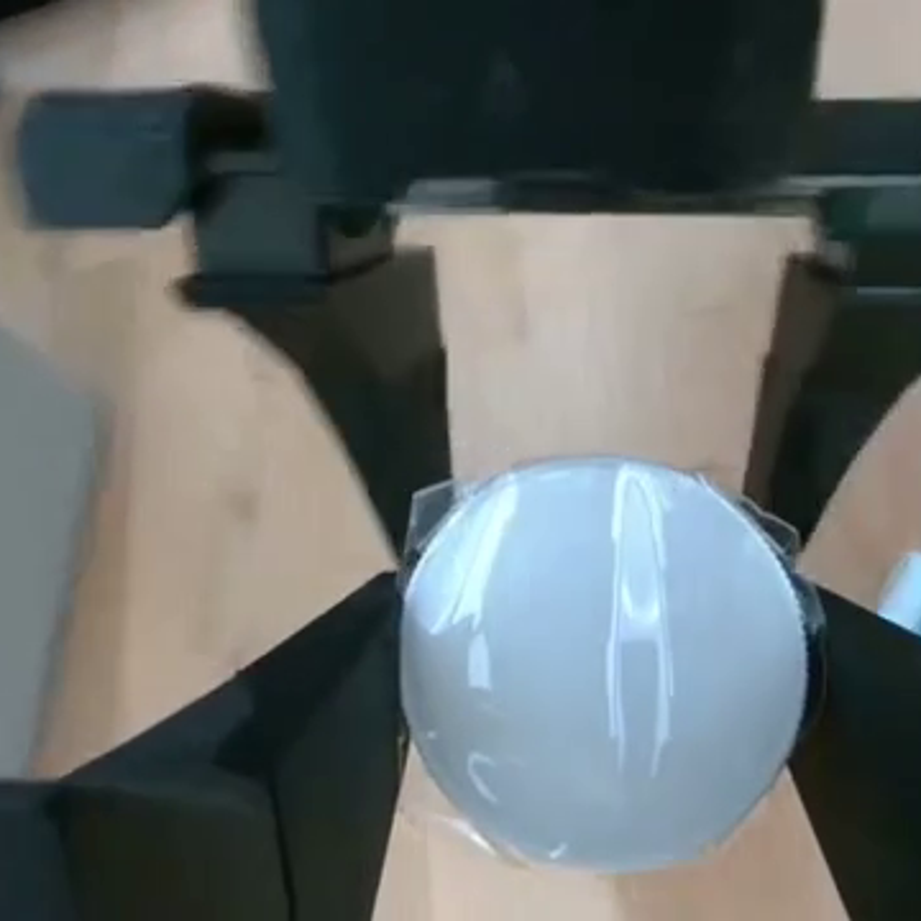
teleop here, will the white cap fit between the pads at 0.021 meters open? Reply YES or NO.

NO

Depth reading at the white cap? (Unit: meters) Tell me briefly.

Maybe 0.088 meters.

